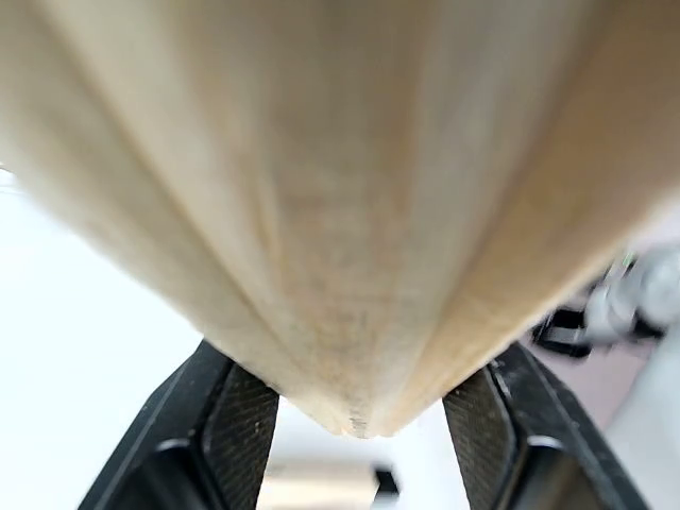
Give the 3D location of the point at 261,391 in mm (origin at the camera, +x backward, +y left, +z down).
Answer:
(-70, 19, 25)

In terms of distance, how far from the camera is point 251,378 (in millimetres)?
66

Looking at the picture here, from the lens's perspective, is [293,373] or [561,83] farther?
[293,373]

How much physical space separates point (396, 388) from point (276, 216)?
46mm

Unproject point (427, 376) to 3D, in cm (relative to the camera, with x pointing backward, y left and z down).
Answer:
(-6.7, -1.6, 2.1)

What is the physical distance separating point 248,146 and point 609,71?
0.134ft

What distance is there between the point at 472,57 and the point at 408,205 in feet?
0.055

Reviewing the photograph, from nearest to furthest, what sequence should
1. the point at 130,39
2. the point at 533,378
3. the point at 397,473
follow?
the point at 130,39
the point at 533,378
the point at 397,473

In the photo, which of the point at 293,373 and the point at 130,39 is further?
the point at 293,373

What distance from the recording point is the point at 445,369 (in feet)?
0.214

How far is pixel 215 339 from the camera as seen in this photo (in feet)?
0.204

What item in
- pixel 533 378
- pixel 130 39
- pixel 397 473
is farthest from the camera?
pixel 397 473

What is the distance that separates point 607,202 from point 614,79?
15 millimetres

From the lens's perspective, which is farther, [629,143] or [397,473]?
[397,473]

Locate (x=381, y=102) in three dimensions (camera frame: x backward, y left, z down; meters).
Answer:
(-0.035, -0.004, -0.019)

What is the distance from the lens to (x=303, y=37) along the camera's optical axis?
0.032m

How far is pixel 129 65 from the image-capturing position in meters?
0.035

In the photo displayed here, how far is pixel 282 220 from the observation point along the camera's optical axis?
44 millimetres

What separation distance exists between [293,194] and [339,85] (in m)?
0.014

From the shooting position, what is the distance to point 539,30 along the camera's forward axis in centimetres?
3.2

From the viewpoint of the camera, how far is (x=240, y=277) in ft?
0.171

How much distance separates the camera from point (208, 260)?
0.165ft
